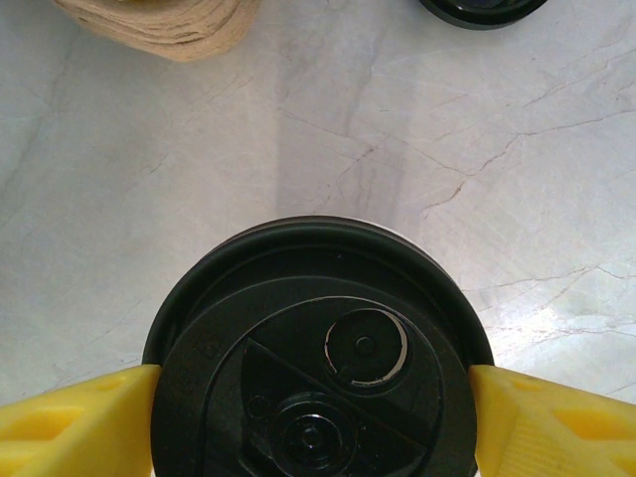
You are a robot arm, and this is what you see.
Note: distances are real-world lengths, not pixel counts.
The direct distance between point (27, 307) and point (401, 402) works out to 24.5 centimetres.
The depth of point (27, 307) is 23.6 centimetres.
The camera's distance to point (363, 313) comes out to 8.6 centimetres.
Point (491, 244) is more remote from the camera than point (401, 402) by 13.4 centimetres.
In this image, the depth of point (215, 340) is roughly 8.2 centimetres.
Point (397, 440) sits 8.6 centimetres from the camera.
